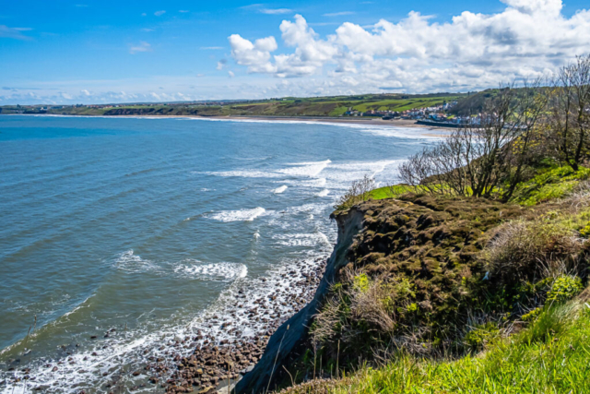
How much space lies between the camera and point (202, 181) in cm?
5316

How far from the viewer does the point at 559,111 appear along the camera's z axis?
22.9 meters

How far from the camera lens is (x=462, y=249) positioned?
9.87 metres

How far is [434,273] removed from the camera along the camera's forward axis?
9.47m

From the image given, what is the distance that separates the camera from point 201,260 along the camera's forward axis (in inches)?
1103

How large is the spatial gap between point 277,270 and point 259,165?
42366 mm

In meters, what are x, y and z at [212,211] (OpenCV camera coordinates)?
(-8.49, 1.52, 39.34)

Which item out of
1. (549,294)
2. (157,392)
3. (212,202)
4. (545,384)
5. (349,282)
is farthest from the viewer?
(212,202)

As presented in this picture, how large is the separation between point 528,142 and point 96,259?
95.9 feet

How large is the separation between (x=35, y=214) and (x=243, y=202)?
783 inches

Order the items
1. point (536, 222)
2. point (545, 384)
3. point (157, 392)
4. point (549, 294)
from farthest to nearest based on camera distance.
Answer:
point (157, 392), point (536, 222), point (549, 294), point (545, 384)

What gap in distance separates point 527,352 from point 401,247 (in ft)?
24.7

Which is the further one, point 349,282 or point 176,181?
point 176,181

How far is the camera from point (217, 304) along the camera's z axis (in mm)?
22312

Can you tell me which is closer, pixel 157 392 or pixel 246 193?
pixel 157 392

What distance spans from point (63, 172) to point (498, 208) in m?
59.9

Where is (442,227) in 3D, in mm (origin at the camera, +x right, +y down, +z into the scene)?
(4418, 908, 11422)

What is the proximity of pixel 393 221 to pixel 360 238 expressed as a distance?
1299mm

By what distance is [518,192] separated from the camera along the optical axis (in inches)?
830

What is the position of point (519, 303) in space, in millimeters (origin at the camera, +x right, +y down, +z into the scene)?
(4126, 1949, 7031)

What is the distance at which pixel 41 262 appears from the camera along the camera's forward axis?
2642 centimetres

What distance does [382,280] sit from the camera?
9562 mm

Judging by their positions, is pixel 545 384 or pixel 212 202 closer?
pixel 545 384
